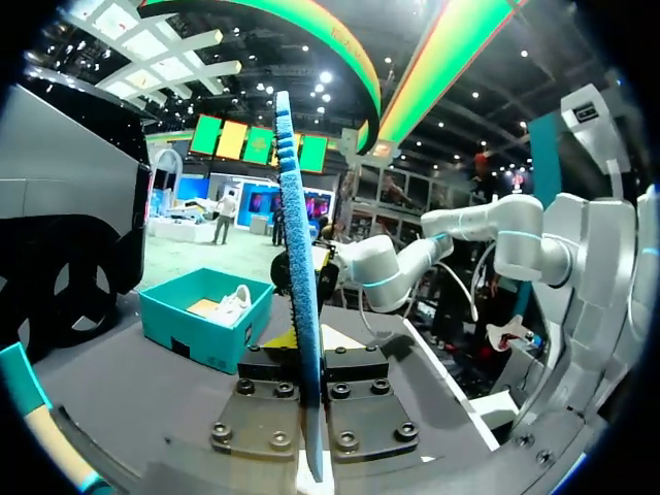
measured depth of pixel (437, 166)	19.7 feet
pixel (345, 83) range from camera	13.7 feet
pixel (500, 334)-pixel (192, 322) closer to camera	pixel (192, 322)
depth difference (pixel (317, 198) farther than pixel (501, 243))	21.3 feet
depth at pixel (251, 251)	17.4 feet
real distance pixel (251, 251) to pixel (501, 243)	17.7 feet
